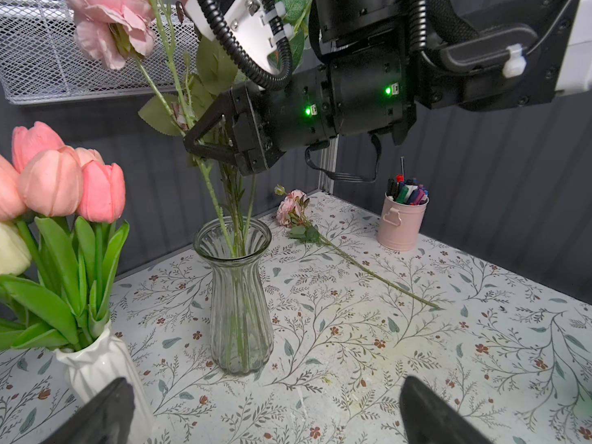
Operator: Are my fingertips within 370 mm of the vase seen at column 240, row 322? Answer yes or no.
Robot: Yes
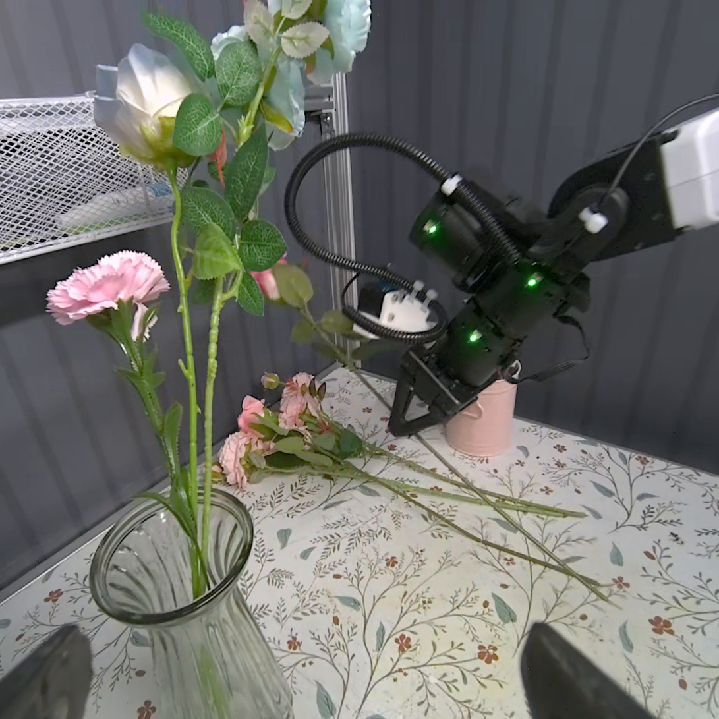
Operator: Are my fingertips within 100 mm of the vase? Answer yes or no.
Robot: No
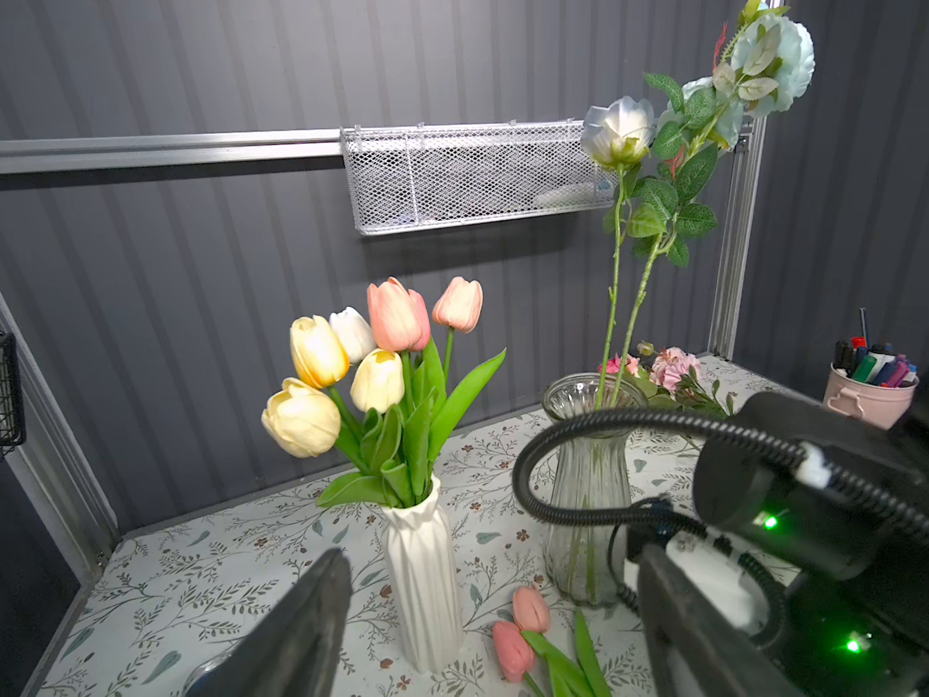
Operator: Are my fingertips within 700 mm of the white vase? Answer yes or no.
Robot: Yes
